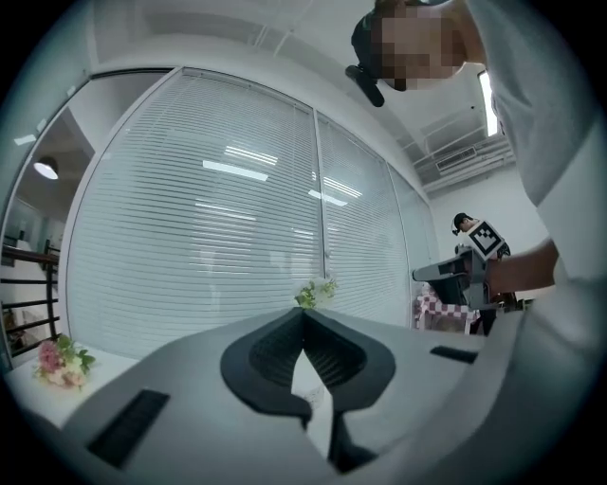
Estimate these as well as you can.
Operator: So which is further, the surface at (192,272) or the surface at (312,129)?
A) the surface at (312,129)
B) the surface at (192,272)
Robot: A
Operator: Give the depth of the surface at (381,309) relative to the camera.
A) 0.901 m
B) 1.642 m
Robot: A
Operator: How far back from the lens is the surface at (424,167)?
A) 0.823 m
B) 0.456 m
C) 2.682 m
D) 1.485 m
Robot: C
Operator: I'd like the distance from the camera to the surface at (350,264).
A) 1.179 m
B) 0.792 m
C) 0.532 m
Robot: B
